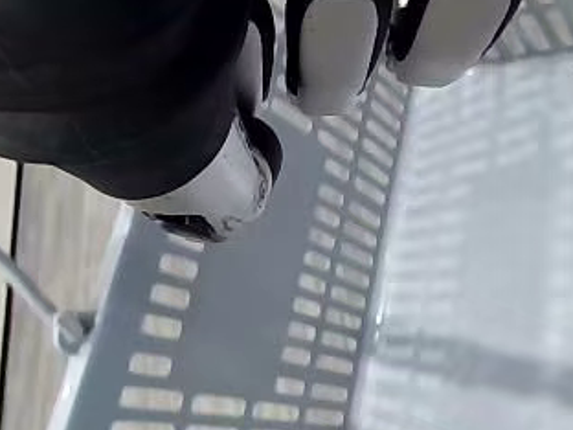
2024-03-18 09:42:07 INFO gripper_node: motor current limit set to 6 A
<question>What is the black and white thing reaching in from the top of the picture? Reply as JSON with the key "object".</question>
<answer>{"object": "robot hand"}</answer>
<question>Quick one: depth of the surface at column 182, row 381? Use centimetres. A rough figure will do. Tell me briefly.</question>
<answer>About 23cm from the camera.</answer>
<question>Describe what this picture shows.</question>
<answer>A black and white robot hand reaches over a pale grey plastic item with rows of slots, with a wood-like surface visible at the left.</answer>
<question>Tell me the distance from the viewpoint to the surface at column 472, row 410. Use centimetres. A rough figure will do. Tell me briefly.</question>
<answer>About 29cm from the camera.</answer>
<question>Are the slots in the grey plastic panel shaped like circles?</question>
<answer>No, the slots are rounded rectangles rather than circles.</answer>
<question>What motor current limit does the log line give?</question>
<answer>The log line gives a motor current limit of 6 A.</answer>
